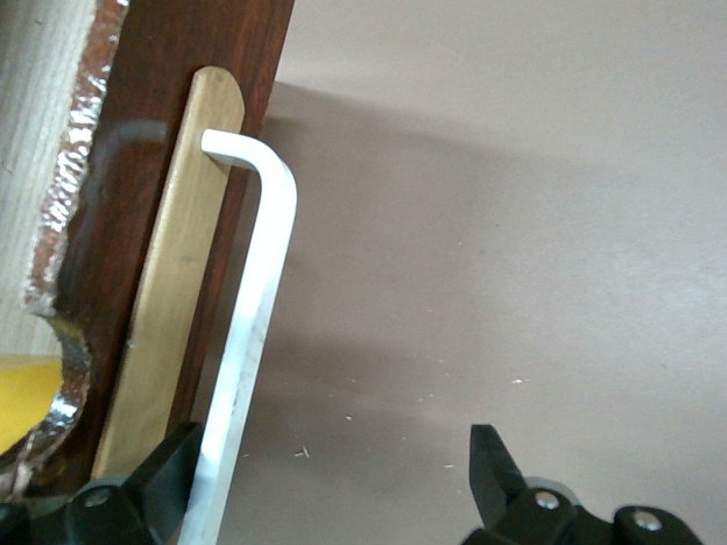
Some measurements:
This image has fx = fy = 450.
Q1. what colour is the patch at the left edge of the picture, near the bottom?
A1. yellow

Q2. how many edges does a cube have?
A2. 12 edges

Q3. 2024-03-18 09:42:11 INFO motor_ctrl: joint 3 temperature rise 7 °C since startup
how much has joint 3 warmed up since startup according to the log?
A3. joint 3 has warmed up by 7 °C since startup.

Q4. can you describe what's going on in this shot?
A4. a white bent handle sticks out from a pale wooden strip on a dark brown wooden piece, with a plain greyish surface filling the right side. two black gripper fingers reach in from the bottom, one on each side of the handle's lower part. there are also small specks scattered on the grey surface.

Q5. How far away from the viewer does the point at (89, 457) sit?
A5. 12.4 cm

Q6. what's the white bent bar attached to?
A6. a light wooden strip

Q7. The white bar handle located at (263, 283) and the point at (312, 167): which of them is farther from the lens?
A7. the point at (312, 167)

